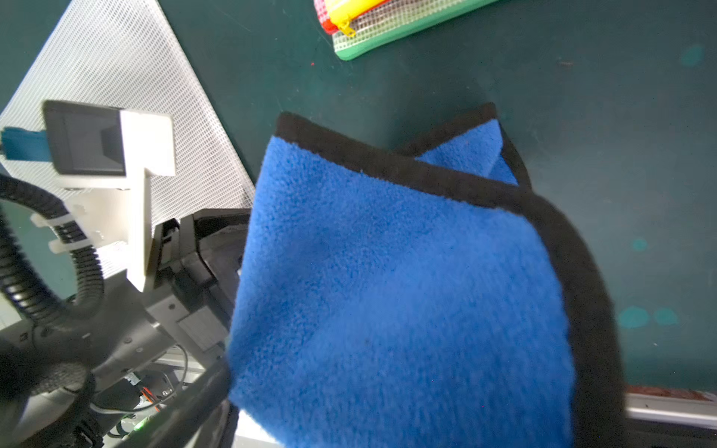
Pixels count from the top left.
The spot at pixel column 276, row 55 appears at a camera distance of 8 inches.
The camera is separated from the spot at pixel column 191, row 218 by 6 inches.
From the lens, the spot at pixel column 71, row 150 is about 5 inches away.
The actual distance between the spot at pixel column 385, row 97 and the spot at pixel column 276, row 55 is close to 4 inches.
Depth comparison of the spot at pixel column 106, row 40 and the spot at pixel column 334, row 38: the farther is the spot at pixel column 106, row 40.
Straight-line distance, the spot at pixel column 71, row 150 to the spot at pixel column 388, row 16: 7 inches.
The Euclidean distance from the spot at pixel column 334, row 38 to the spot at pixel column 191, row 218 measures 6 inches.
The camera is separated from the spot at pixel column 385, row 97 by 7 inches.
